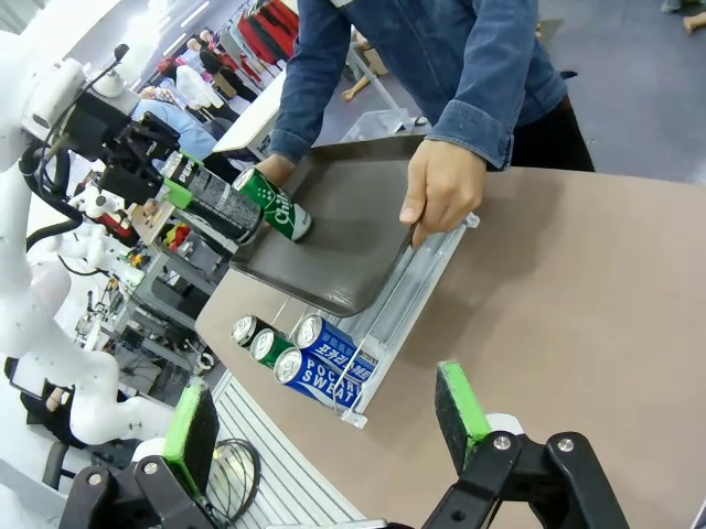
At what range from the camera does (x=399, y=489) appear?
1.510ft

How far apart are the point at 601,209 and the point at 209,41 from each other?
15.071ft

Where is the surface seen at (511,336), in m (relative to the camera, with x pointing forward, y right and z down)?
(0.488, 0.206, 0.084)

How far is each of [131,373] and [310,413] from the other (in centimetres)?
306.1

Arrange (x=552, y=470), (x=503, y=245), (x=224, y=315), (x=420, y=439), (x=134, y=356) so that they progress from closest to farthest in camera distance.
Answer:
1. (x=552, y=470)
2. (x=420, y=439)
3. (x=503, y=245)
4. (x=224, y=315)
5. (x=134, y=356)

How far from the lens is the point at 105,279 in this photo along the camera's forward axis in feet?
9.115

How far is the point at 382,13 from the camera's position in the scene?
2.121 ft

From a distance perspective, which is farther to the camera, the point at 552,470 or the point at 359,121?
the point at 359,121

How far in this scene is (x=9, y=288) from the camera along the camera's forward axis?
47.7 cm

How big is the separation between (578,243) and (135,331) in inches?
103.05

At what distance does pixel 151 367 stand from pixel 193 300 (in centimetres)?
85.4

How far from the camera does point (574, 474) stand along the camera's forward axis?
7.7cm

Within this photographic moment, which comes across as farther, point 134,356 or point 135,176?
point 134,356

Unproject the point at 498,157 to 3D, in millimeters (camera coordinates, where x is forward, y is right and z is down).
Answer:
(436, 170, -135)

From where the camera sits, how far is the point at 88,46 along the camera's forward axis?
11.015ft

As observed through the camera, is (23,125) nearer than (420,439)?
Yes

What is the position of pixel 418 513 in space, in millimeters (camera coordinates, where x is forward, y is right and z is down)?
(426, 80, 297)

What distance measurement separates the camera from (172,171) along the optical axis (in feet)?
1.294

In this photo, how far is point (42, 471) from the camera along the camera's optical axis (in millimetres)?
2124

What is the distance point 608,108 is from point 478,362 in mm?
1937

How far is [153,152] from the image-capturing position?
40.4cm

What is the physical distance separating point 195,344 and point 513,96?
2678mm

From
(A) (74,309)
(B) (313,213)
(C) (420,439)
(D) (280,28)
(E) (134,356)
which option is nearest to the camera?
(C) (420,439)
